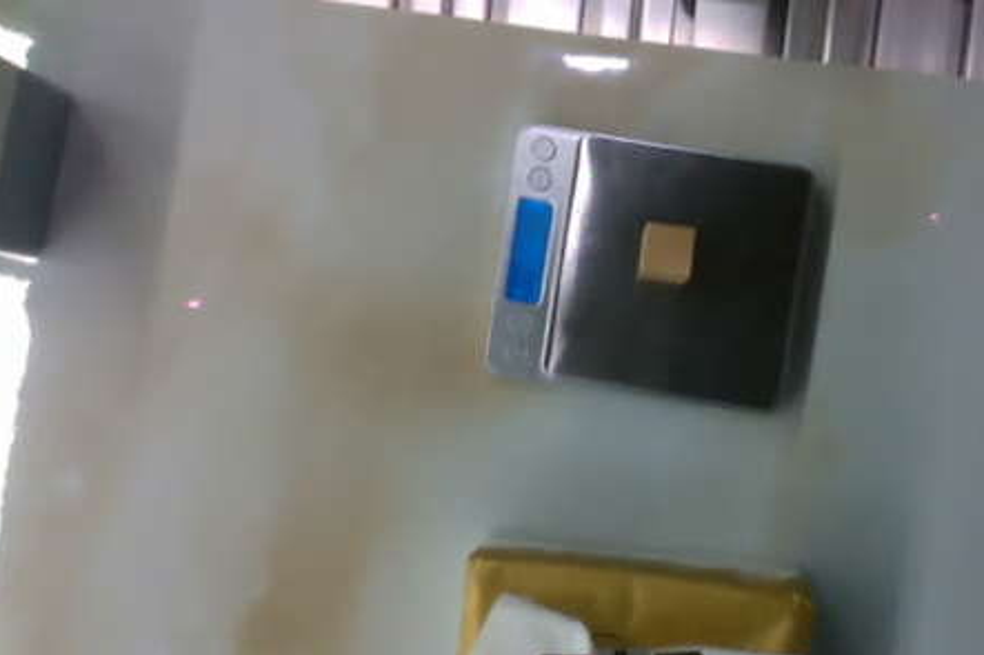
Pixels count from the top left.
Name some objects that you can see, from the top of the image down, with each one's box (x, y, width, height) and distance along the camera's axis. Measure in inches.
- silver digital scale: [486, 127, 327, 282], 16.1 in
- small wooden cube: [637, 222, 58, 64], 15.6 in

